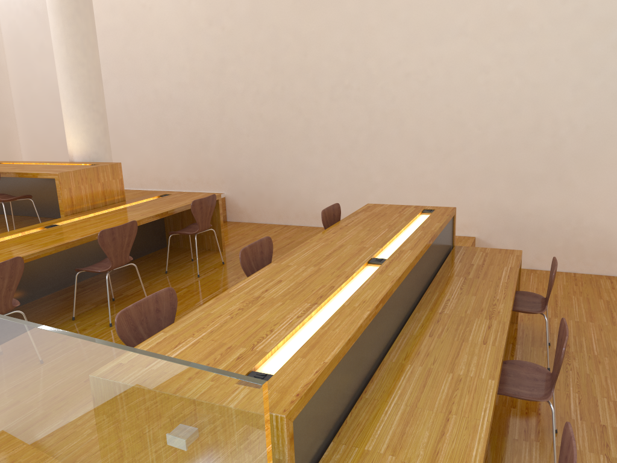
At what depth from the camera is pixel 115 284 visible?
4.69m

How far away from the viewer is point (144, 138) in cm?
728

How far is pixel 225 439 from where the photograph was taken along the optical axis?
155cm

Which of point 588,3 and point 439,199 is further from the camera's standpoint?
point 439,199

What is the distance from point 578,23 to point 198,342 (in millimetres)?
4724

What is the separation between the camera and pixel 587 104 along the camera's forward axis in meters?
5.07

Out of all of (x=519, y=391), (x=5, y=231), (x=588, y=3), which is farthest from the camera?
(x=5, y=231)

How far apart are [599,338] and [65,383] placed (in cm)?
372

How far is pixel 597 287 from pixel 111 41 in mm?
6502

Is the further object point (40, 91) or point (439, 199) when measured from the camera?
point (40, 91)

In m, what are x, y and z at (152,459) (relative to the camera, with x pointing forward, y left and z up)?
(1.73, 0.50, -0.74)

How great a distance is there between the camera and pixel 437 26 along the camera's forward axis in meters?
5.45

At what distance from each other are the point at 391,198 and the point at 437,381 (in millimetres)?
3887

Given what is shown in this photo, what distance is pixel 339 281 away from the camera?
8.94ft

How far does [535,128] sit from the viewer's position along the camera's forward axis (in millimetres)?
5300

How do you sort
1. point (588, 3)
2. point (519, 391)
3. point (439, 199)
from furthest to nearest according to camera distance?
point (439, 199), point (588, 3), point (519, 391)

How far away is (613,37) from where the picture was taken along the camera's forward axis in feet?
16.0

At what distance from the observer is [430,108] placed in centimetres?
566

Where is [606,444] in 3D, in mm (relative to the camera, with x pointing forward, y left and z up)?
(2809, -1567, -1120)

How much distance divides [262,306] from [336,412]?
0.62 metres

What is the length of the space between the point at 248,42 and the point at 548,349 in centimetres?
470

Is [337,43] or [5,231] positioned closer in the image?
[5,231]

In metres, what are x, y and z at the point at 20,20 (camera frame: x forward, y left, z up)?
(7.68, 4.15, 3.04)
